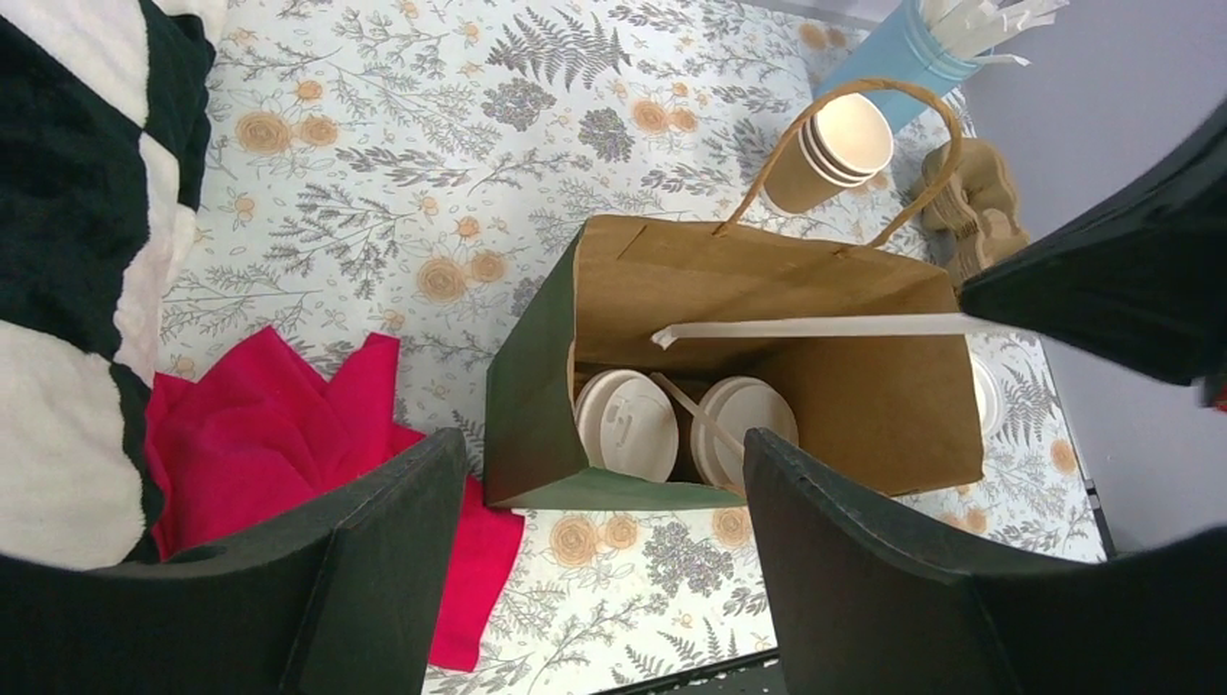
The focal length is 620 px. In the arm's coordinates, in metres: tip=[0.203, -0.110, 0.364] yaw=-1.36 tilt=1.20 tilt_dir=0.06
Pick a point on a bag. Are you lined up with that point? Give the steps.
Bag: at (650, 274)
Spot straight below the gripper: (437, 510)
Gap right in the image ≈ 0.079 m
Gap up in the image ≈ 0.116 m
Image right, in the arm's axes = (cos(yaw), sin(yaw)) = (cos(-1.36), sin(-1.36)) = (0.209, -0.978)
Image up, in the arm's axes = (-sin(yaw), cos(yaw)) = (0.978, 0.209)
Move = gap right · image right + gap up · image up = 0.079 · (0.209, -0.978) + 0.116 · (0.978, 0.209) = (0.130, -0.053) m
New position = tip + move = (0.203, -0.110) + (0.130, -0.053) = (0.333, -0.163) m
Length of the move = √(0.130² + (-0.053)²) = 0.140 m
Lined up (within 0.02 m)? 0.140 ≥ 0.02, so no
